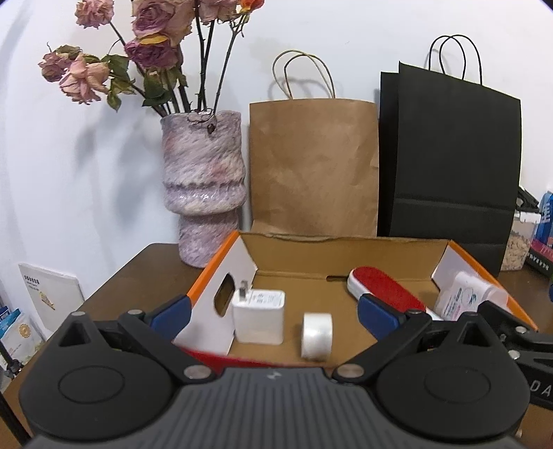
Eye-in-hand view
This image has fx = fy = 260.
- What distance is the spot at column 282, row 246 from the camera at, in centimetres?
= 36.9
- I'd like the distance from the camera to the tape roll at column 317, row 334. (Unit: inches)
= 8.5
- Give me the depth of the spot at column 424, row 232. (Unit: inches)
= 13.6
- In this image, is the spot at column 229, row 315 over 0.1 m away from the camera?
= yes
